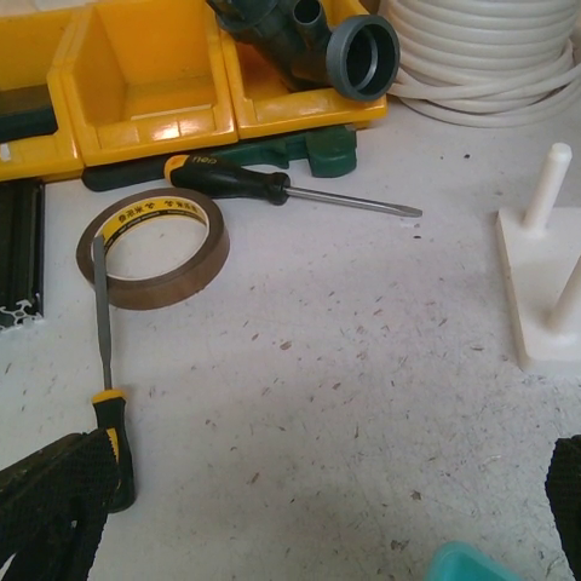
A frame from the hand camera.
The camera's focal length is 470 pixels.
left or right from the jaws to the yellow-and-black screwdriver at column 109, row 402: left
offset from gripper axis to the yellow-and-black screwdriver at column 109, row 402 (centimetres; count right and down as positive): (-12.1, 8.7)
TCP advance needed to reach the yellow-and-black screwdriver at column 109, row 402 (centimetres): 12.8
